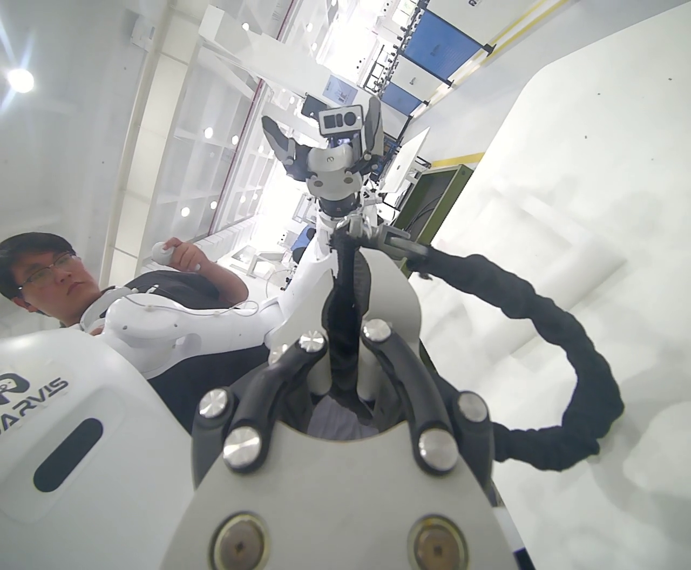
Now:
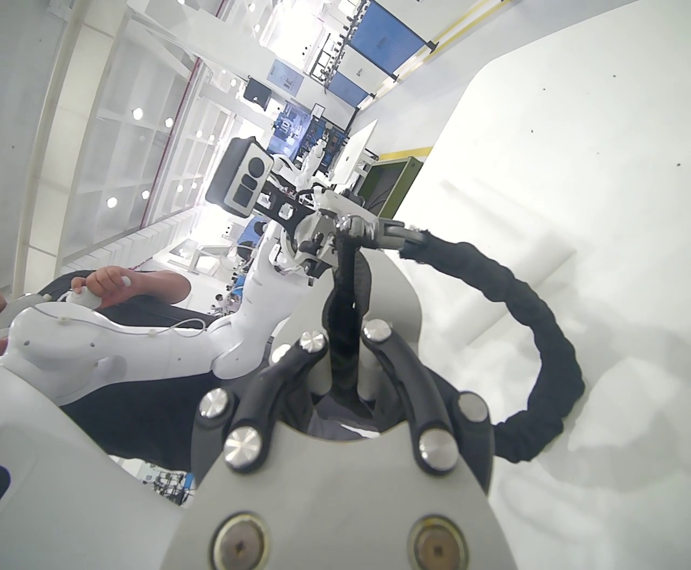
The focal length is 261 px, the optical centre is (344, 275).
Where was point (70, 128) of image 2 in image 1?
[152, 146]
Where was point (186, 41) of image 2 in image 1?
[250, 64]
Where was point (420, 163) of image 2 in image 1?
[470, 170]
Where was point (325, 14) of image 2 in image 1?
[379, 27]
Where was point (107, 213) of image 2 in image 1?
[181, 221]
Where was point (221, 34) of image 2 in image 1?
[281, 56]
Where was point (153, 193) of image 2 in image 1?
[220, 203]
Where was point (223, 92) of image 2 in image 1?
[282, 109]
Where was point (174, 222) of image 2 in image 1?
[236, 230]
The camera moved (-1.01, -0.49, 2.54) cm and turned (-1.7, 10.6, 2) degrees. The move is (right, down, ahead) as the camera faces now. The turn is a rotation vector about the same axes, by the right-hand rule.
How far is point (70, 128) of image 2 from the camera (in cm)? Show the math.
Same point in image 1: (152, 146)
Lens distortion: too large to triangulate
Depth by eye ≈ 313.8 cm
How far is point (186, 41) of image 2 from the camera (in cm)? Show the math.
Same point in image 1: (250, 64)
Lens distortion: too large to triangulate
Depth by eye ≈ 382.6 cm
